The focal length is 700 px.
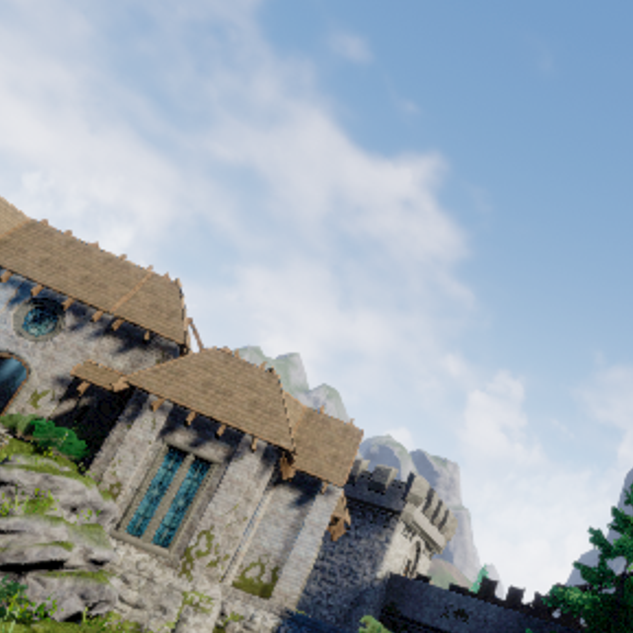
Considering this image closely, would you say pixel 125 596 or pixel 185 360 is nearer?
pixel 125 596

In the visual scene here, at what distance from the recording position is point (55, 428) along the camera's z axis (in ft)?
92.3

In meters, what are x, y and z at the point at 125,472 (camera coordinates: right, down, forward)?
(-6.64, 5.79, 27.64)

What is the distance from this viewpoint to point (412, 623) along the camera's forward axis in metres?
47.0

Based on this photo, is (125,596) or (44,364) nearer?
(125,596)

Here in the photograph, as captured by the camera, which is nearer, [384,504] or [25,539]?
[25,539]

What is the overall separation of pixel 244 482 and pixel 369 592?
24.8 m

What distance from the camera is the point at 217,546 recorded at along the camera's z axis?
27.1 m

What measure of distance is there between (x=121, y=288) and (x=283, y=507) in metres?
12.3

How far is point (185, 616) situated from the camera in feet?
84.4

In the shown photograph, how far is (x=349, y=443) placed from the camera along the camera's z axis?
32.8 metres

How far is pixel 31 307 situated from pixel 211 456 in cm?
1085

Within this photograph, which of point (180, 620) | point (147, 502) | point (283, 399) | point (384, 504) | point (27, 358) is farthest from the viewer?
point (384, 504)

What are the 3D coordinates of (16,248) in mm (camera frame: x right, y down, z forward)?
(-12498, -2851, 34172)

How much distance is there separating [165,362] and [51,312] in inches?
251

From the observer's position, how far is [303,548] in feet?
98.1

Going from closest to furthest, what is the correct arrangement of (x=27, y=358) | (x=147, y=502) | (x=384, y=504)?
(x=147, y=502) → (x=27, y=358) → (x=384, y=504)

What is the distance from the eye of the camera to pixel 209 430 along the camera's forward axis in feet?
93.9

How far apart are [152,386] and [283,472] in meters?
6.48

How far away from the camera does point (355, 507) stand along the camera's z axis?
170 ft

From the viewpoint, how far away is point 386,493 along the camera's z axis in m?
51.0

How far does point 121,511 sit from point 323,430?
30.8 ft

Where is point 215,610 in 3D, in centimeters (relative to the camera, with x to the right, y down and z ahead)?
(-336, 1060, 2615)
